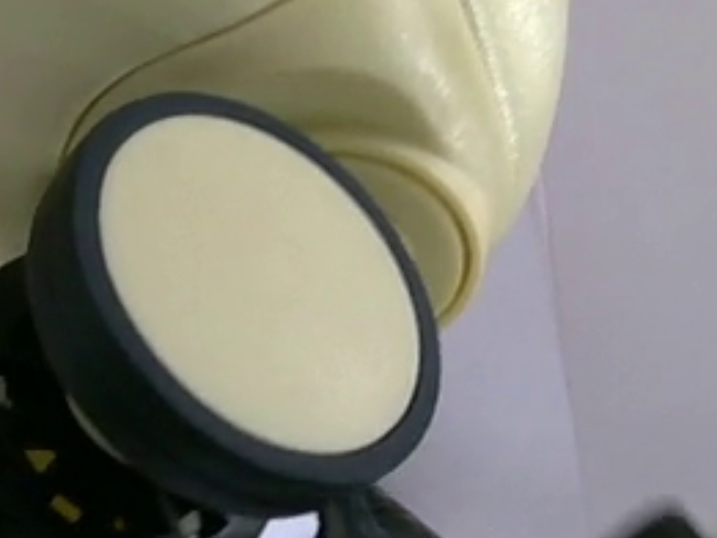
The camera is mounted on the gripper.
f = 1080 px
> camera distance: the surface at (x=611, y=9) less than the surface at (x=171, y=207)? (yes/no)
no
> Depth estimate for the surface at (x=696, y=306), please. [cm]
79.4 centimeters
> Ranking the surface at (x=567, y=404) and the surface at (x=553, y=50) by distance from the camera, which comes out farther?
the surface at (x=567, y=404)
> Checking: how far is the surface at (x=679, y=462) from my camera right now? [cm]
80.3 centimeters
> How far off is the surface at (x=454, y=473) from whoever took this picture? [cm]
83.0 centimeters
> Distance from the surface at (x=454, y=473) to the surface at (x=553, y=50)? [cm]
67.2 centimeters
> Determine the distance from the surface at (x=567, y=404) to the surface at (x=171, y=207). [cm]
72.2 centimeters
